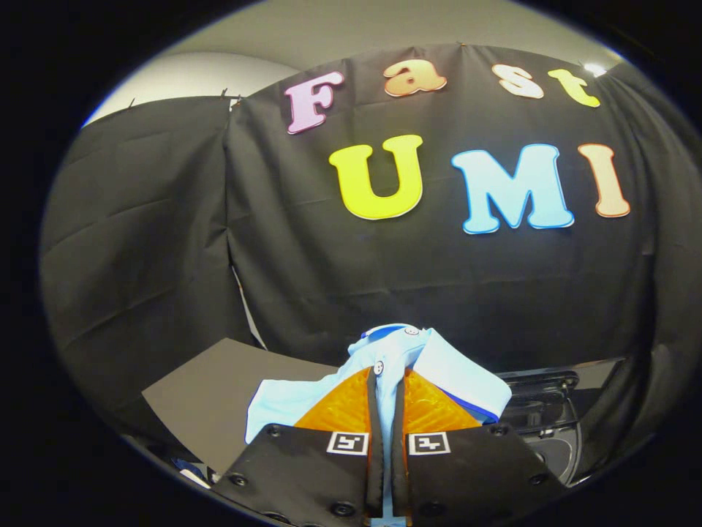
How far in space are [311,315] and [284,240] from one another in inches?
13.55

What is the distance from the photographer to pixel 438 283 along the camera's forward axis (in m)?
0.740

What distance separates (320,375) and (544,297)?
2.297 ft

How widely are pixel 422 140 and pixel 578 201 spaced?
1.807 ft

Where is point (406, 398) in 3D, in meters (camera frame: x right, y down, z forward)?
(0.023, 0.072, 0.092)

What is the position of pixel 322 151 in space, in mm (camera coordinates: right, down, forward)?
(-118, -466, 788)

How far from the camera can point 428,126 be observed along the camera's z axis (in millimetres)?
638

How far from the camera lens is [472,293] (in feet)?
2.259

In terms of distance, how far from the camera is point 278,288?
0.907 meters

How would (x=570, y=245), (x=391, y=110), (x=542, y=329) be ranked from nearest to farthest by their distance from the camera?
(x=570, y=245) → (x=542, y=329) → (x=391, y=110)

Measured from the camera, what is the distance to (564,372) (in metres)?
0.188

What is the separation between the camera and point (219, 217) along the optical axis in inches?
33.14

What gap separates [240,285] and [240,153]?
61.7 cm

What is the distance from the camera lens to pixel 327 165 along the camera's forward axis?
798mm

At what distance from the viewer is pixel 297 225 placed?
0.856 metres

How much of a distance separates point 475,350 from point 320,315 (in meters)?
0.607

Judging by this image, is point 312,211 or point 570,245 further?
point 312,211

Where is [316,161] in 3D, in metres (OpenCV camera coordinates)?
(-0.137, -0.426, 0.802)

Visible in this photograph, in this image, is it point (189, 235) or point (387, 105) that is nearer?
point (387, 105)

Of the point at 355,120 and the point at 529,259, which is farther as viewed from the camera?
the point at 355,120

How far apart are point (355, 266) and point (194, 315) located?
655 mm

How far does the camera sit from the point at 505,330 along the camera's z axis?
0.651 metres

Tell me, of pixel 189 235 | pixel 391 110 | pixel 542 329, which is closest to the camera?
pixel 542 329
